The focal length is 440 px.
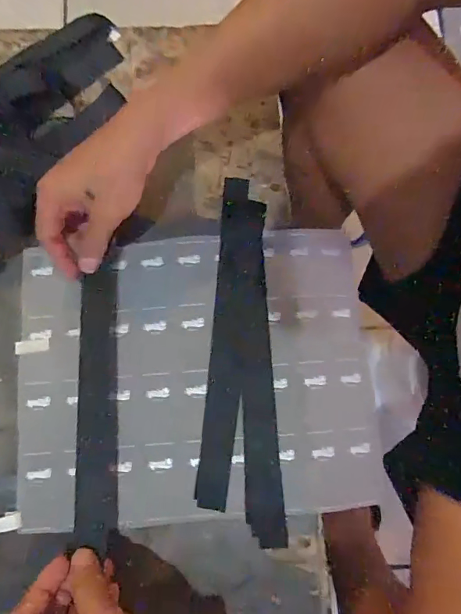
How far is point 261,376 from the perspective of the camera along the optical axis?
0.405 m

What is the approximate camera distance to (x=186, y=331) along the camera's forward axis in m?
0.416

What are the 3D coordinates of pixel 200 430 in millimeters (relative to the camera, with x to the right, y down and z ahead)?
(-27, 111, 398)

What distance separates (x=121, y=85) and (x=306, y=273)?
0.906 ft

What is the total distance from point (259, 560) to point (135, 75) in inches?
19.18

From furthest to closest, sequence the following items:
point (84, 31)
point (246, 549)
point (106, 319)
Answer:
point (84, 31) → point (106, 319) → point (246, 549)

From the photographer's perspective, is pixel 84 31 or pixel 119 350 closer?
pixel 119 350

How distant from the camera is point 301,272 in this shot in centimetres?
42.8

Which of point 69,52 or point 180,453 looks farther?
point 69,52

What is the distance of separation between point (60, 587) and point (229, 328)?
0.240 m

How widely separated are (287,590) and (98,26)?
0.578m

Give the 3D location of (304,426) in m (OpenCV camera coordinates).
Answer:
(0.066, 0.107, 0.394)

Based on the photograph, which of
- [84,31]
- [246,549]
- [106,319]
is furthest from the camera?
[84,31]

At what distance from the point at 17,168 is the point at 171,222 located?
0.159 metres

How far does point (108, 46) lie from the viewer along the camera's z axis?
46.8 cm

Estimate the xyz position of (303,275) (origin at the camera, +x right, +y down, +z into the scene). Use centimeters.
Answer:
(7.1, -3.1, 42.8)

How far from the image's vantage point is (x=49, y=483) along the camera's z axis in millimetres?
391

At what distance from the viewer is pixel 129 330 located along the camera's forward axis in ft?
1.370

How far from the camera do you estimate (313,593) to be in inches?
14.60

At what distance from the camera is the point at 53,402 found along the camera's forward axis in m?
0.402

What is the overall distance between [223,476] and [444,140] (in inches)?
15.58

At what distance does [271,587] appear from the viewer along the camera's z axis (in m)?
0.375
